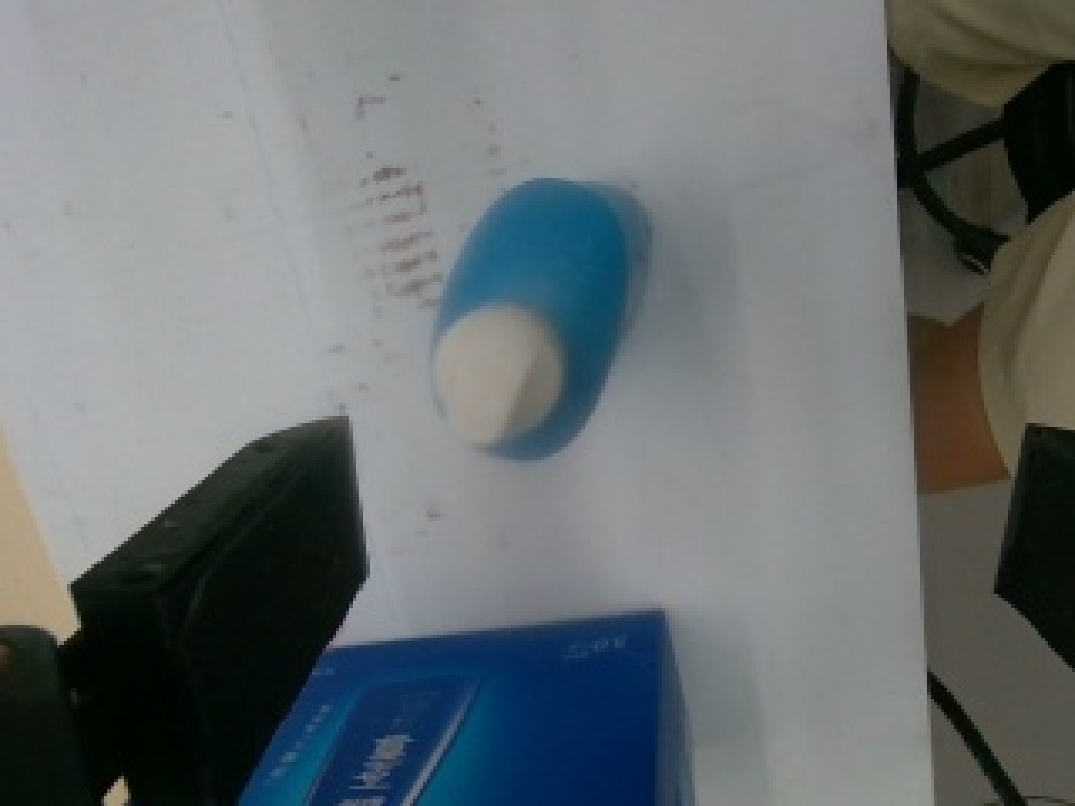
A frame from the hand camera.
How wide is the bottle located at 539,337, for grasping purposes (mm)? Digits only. 51
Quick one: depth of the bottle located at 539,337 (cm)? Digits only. 18.6
